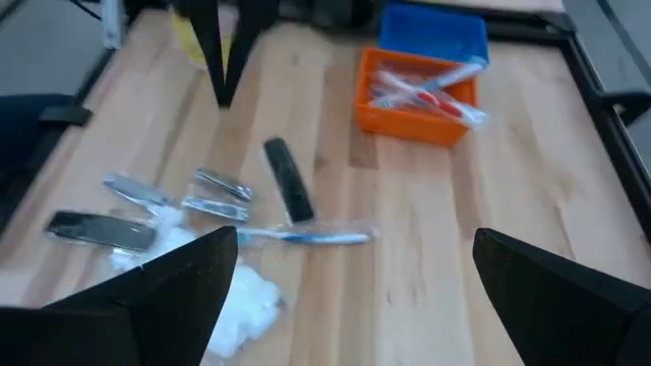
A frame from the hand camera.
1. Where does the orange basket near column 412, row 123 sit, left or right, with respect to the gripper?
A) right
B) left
A) right
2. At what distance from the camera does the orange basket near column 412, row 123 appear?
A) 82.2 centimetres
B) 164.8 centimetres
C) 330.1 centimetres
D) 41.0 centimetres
D) 41.0 centimetres
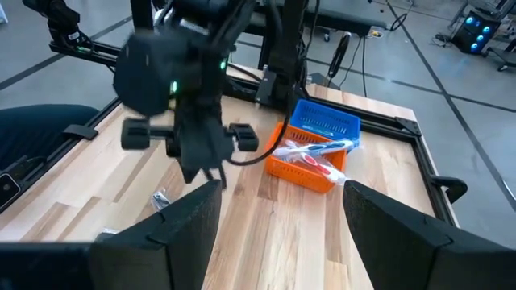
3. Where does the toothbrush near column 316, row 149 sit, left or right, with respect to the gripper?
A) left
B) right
B) right
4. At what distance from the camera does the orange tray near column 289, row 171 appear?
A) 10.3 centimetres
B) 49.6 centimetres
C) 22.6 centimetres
B) 49.6 centimetres
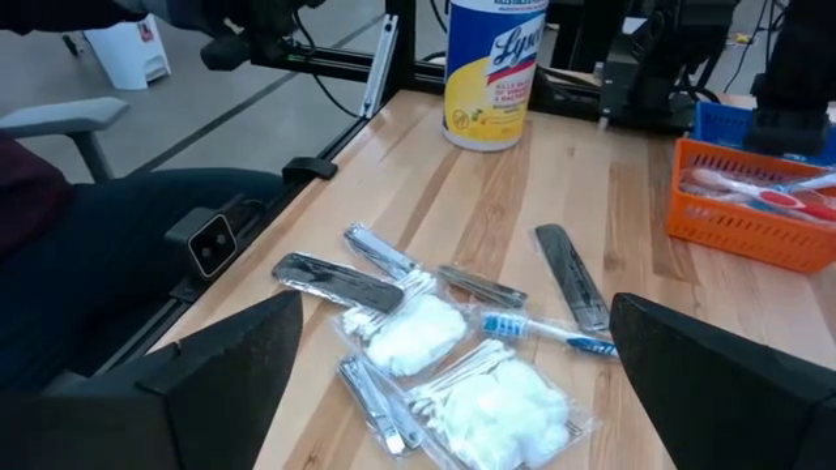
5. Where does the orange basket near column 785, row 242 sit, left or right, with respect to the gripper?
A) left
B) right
B) right
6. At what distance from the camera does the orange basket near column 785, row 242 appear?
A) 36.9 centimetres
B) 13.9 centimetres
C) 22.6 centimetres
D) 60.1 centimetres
A) 36.9 centimetres
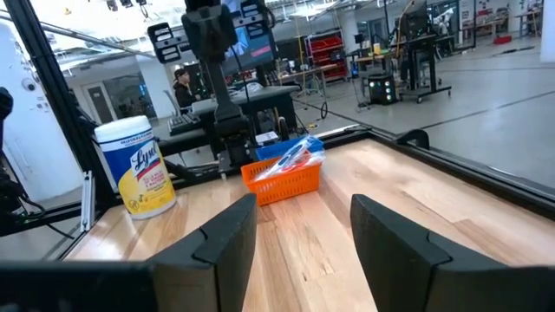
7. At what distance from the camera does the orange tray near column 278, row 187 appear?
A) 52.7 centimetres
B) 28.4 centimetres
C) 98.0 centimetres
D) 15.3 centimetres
A) 52.7 centimetres
